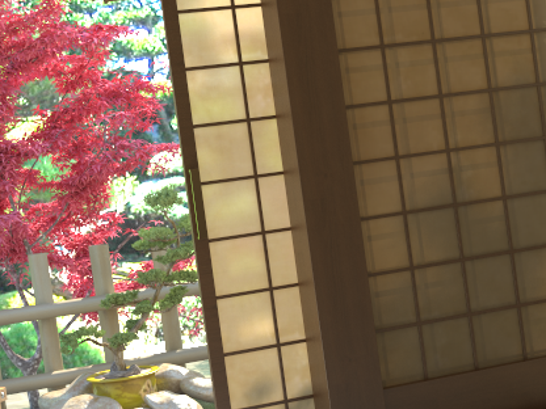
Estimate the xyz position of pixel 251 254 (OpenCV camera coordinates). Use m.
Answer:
(-0.10, 0.22, 5.10)

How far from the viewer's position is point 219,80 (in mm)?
5068

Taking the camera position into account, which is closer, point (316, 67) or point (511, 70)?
point (316, 67)

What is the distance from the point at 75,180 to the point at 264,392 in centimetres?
320

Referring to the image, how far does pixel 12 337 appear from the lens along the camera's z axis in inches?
427

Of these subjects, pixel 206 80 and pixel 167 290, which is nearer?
pixel 206 80

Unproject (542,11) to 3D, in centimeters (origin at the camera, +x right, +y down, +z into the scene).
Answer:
(126, -90, 550)

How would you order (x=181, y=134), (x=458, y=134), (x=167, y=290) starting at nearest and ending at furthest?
(x=181, y=134), (x=458, y=134), (x=167, y=290)

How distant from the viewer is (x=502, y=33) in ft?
17.8

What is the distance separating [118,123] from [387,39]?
9.97 ft

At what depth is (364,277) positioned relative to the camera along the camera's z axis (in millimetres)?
5061

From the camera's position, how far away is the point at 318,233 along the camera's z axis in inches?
197

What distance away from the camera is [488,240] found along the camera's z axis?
212 inches

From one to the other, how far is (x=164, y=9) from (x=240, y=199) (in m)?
0.89

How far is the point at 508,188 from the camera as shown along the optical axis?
17.8 ft

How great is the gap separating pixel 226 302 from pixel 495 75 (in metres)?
1.63

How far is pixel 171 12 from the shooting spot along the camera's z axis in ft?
16.4

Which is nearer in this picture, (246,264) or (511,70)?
(246,264)

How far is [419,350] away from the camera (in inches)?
207

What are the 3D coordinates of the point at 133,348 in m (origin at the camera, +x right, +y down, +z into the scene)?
(-1.35, 1.39, 11.22)

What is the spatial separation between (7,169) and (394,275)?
3.27m

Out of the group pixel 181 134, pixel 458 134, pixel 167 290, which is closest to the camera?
pixel 181 134

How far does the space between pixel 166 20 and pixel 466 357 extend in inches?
79.8
